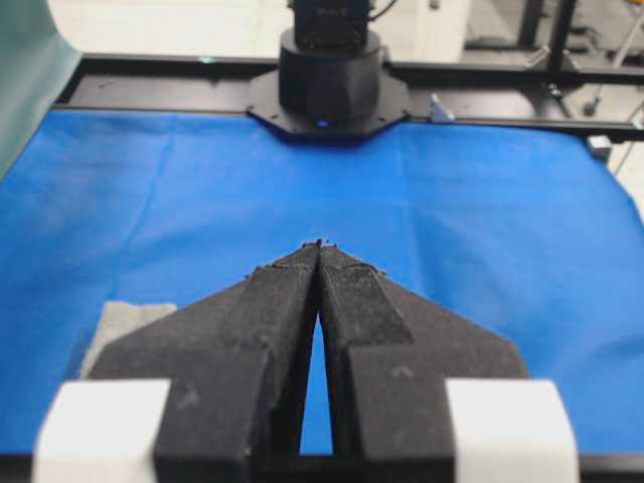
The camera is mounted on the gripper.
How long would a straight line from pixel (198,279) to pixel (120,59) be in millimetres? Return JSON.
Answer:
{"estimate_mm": 488}
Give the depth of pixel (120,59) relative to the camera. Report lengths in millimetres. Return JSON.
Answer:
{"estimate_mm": 894}
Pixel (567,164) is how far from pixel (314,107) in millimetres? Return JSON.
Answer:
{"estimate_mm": 289}
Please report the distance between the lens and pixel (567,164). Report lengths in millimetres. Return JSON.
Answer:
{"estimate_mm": 702}
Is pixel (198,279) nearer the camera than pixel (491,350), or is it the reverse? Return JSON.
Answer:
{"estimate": "pixel (491,350)"}
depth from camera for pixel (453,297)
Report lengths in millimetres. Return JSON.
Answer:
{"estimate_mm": 518}
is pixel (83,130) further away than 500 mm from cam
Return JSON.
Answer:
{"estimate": true}
